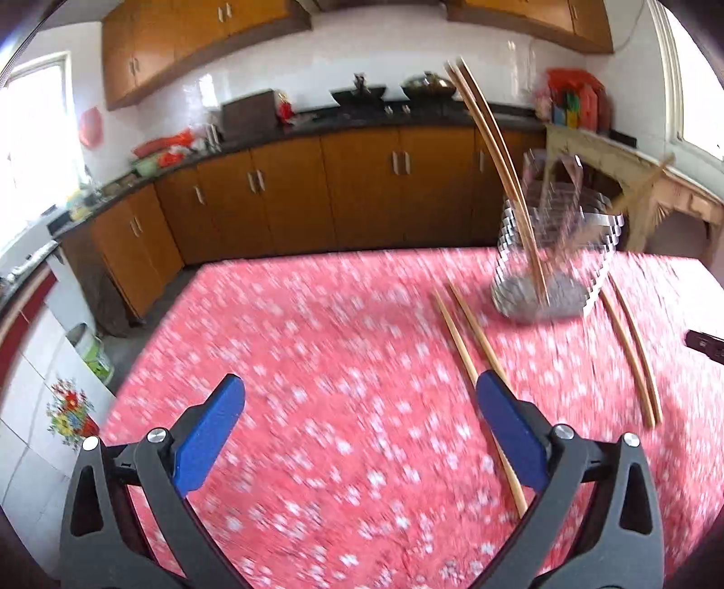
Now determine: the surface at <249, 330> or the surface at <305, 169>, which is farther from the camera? surface at <305, 169>
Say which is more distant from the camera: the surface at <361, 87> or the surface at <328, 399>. surface at <361, 87>
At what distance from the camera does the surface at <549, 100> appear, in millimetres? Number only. 1186
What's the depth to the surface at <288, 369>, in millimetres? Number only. 256
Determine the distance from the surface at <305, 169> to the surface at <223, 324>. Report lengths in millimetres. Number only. 1161
